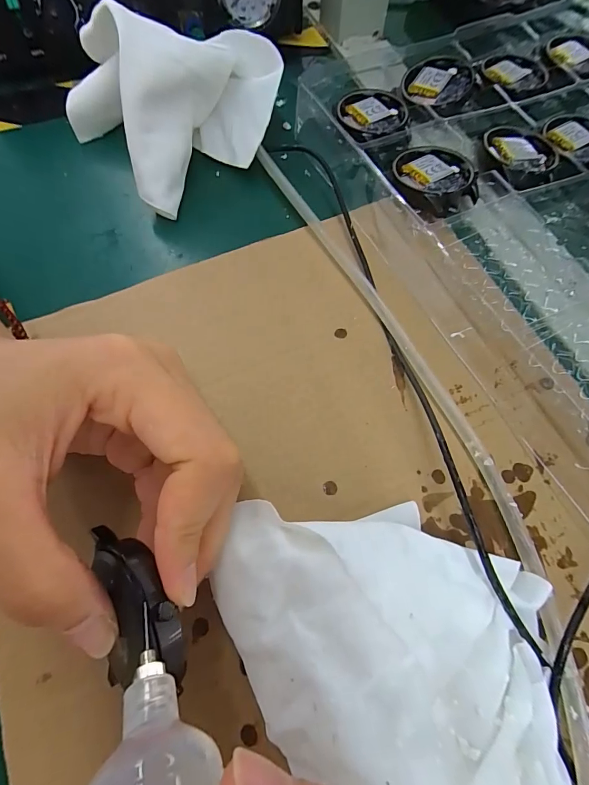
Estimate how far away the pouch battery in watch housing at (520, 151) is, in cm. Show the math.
Edge pixels: (483, 145), (558, 156)
Real span ≈ 4.6 cm
Apparent span = √((558 - 483)² + (156 - 145)²) = 76 px
Focal length ≈ 380 px
Distance = focal length · real span / apparent span = 380 · 4.6 / 76 = 23.0 cm
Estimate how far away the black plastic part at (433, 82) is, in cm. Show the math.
Edge pixels: (401, 81), (474, 81)
Real span ≈ 4.8 cm
Apparent span = 474 - 401 = 73 px
Distance = focal length · real span / apparent span = 380 · 4.8 / 73 = 25.0 cm
